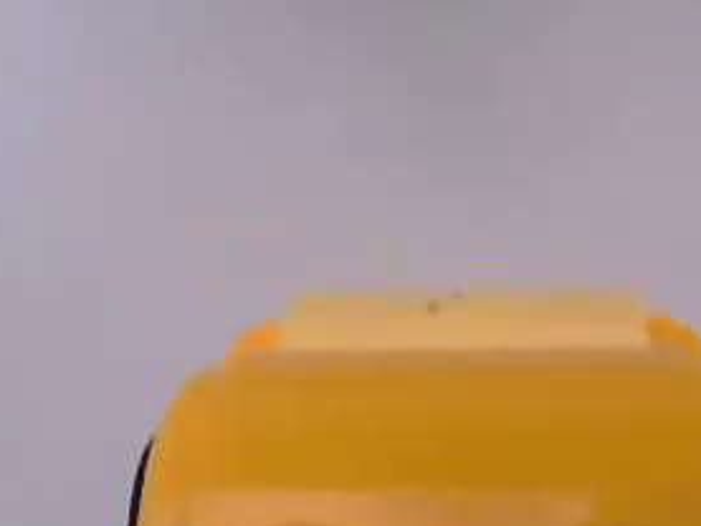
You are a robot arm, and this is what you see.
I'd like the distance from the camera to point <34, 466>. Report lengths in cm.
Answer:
Depth: 12.4 cm.
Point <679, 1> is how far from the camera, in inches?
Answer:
Approximately 6.0 in.
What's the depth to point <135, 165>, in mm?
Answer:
It's about 147 mm away.
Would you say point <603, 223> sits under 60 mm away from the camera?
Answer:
nope
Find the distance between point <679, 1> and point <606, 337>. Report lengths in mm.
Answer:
About 89 mm.
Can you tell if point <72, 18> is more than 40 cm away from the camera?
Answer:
nope
